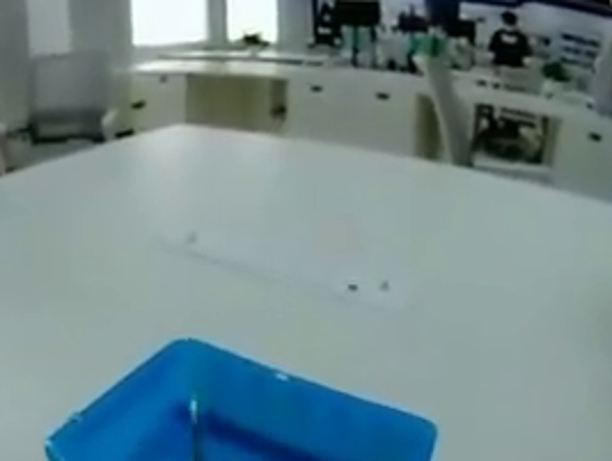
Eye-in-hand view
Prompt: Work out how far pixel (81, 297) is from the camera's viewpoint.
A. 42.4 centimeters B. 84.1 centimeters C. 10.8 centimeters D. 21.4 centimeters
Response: A

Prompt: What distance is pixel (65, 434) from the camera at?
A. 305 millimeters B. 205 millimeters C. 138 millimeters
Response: B

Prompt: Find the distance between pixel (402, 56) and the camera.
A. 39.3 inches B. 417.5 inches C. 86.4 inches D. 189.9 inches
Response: D

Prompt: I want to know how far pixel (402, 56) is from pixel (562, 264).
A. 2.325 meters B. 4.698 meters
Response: B

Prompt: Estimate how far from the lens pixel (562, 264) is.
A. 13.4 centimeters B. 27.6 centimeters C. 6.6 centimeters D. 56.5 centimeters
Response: D

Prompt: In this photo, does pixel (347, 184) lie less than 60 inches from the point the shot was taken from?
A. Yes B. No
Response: A

